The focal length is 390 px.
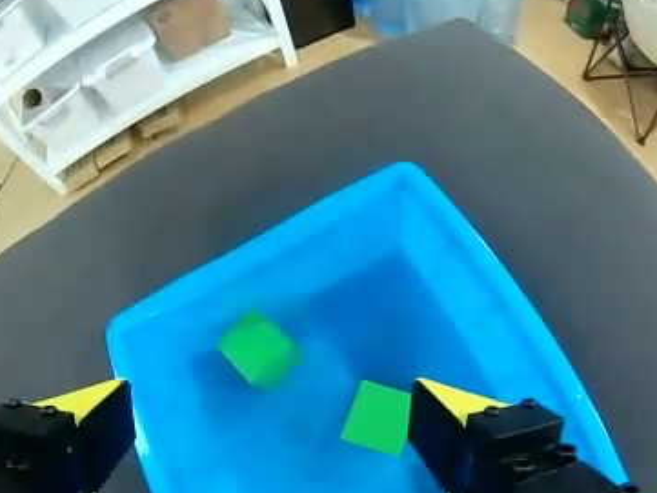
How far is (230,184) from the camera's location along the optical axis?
0.28m

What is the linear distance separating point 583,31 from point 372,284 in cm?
197.0

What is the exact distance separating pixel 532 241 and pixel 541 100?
0.465 feet

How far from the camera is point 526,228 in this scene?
229 mm

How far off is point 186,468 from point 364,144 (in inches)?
9.49

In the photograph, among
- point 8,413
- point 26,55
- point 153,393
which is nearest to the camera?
point 8,413

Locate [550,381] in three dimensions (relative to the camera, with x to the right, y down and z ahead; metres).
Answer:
(0.091, 0.053, 0.130)

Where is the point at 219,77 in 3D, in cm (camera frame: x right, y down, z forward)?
(-44.7, -72.1, 147.2)

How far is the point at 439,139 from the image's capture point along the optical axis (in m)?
0.27

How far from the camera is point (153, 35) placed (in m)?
1.16

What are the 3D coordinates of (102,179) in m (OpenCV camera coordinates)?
(-0.891, -0.276, 1.331)

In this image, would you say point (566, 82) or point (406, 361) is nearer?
point (406, 361)

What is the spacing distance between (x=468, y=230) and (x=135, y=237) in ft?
0.79

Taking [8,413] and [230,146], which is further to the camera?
[230,146]

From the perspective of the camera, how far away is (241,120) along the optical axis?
0.31m

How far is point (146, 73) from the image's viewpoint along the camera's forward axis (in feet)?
3.75

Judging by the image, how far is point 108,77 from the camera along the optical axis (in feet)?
3.47

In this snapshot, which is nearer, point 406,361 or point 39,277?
point 406,361

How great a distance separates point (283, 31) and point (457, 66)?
1211mm

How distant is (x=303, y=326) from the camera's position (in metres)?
0.21

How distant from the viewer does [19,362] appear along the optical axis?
0.23m

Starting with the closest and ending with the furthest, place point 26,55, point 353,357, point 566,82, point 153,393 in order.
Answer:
point 153,393
point 353,357
point 26,55
point 566,82

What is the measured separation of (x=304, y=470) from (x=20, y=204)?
185.2 cm
